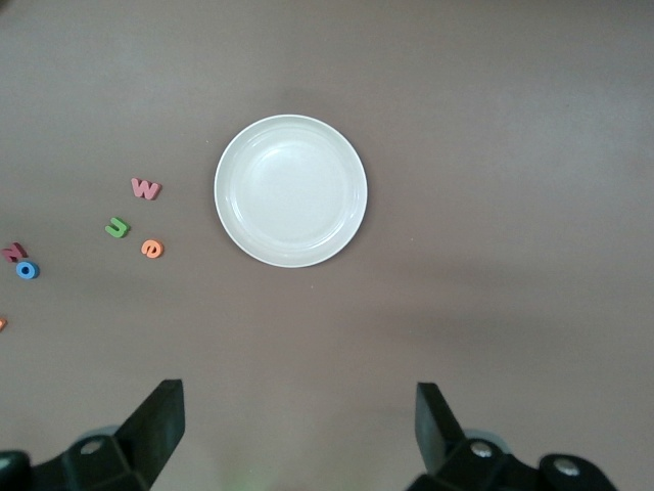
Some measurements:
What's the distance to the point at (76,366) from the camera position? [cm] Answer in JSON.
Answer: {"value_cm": 59.1}
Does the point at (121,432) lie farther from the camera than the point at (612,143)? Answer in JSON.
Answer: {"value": false}
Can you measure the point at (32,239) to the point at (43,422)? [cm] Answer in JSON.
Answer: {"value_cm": 29.3}
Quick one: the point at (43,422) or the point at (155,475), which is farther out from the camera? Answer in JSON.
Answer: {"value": "point at (43,422)"}
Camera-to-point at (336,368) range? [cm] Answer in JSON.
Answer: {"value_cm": 59.6}
